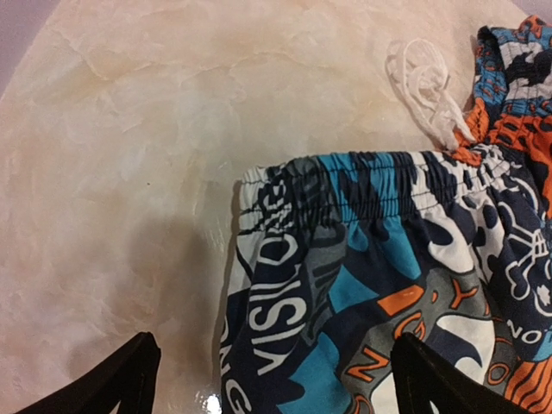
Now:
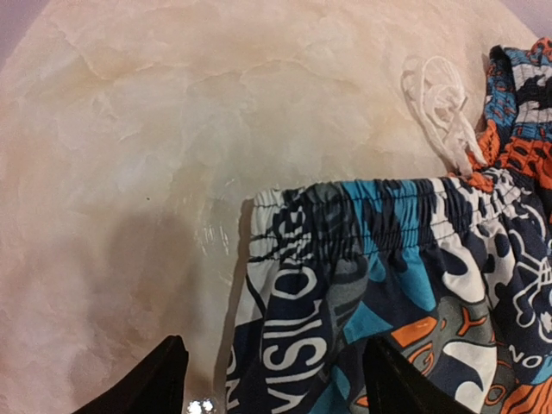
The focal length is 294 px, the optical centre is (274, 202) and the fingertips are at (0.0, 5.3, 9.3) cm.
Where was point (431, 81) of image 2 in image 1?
[415, 63]
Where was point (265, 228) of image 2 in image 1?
[251, 202]
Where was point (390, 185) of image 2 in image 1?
[365, 156]
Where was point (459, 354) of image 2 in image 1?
[454, 327]
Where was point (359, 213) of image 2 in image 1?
[335, 183]
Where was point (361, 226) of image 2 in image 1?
[338, 195]
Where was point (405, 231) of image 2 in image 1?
[385, 201]
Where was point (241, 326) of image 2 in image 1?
[233, 295]
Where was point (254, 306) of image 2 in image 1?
[244, 276]
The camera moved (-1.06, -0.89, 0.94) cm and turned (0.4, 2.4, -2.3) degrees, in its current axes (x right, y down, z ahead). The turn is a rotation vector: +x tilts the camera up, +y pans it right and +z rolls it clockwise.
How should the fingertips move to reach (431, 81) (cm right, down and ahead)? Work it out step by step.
Same point in image 1: (415, 63)
Lens distortion: significant, but it mostly cancels in the depth
With the camera's turn undone = (415, 63) rotated by (-0.4, -2.4, 2.3) degrees = (405, 74)
Shift in x = 405 - 431 = -26 px
Pixels from centre = 405 - 274 = 131 px
Depth = (focal length * move right - pixels from centre * move ahead) / shift = (294 * (-1.06) - 131 * 0.94) / (-26) = (-311.64 - 123.14) / (-26) = -434.78 / (-26) = 16.7 cm
Right of the camera ~ 10.6 cm
Down from the camera ~ -8.2 cm
From the fingertips = (right, down, depth) - fingertips = (10.6, -8.2, 16.7) - (0.0, 5.3, 9.3) = (10.6, -13.5, 7.4) cm
Between the fingers? no
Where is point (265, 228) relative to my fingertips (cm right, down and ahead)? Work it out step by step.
Same point in image 1: (251, 202)
Lens distortion: small
With the camera's turn undone = (251, 202) rotated by (-0.4, -2.4, 2.3) degrees = (239, 203)
Shift in x = 239 - 265 = -26 px
Pixels from centre = 239 - 274 = -35 px
Depth = (focal length * move right - pixels from centre * move ahead) / shift = (294 * (-1.06) - (-35) * 0.94) / (-26) = (-311.64 - (-32.9)) / (-26) = -278.74 / (-26) = 10.7 cm
Right of the camera = (x - centre x) * depth / focal length = (265 - 274) * 10.7 / 294 = -0.3 cm
Down from the camera = (y - centre y) * depth / focal length = (228 - 202) * 10.7 / 294 = 0.9 cm
From the fingertips = (right, down, depth) - fingertips = (-0.3, 0.9, 10.7) - (0.0, 5.3, 9.3) = (-0.3, -4.4, 1.4) cm
Between the fingers? no
